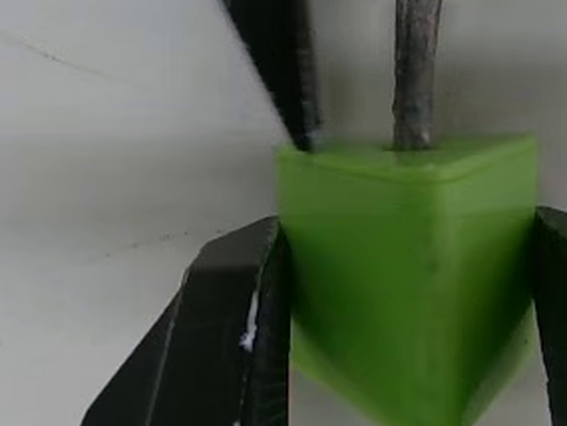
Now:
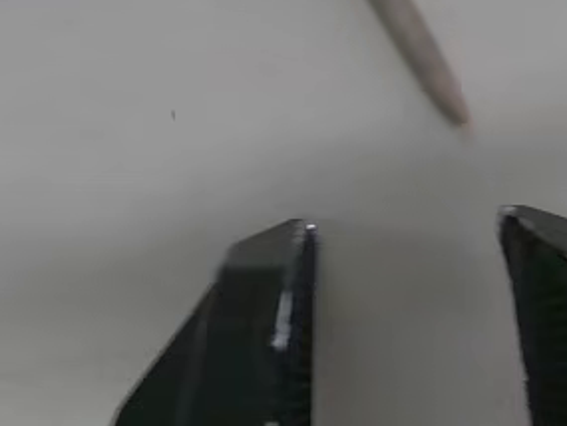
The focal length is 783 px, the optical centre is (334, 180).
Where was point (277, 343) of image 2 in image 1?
on the gripper
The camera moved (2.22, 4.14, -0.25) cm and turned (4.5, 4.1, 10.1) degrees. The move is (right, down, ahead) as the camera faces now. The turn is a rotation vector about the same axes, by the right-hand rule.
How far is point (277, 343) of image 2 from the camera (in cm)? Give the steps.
Same point in image 1: it moves with the camera, so can't triangulate
Depth by eye ≈ 6.9 cm
